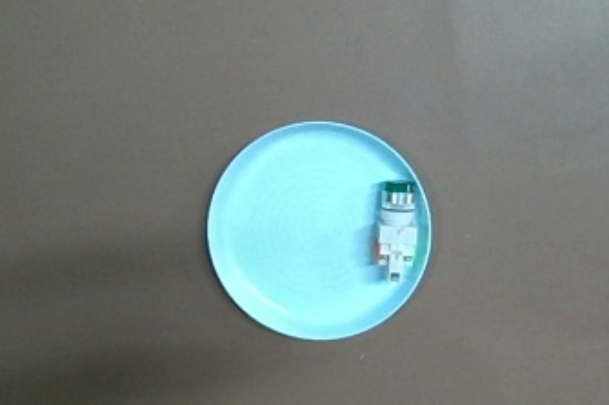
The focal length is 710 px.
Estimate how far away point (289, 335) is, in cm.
60.5
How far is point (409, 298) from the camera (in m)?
0.613
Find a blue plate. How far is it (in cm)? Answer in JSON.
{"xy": [297, 198], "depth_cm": 59.2}
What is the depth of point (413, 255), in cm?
57.0
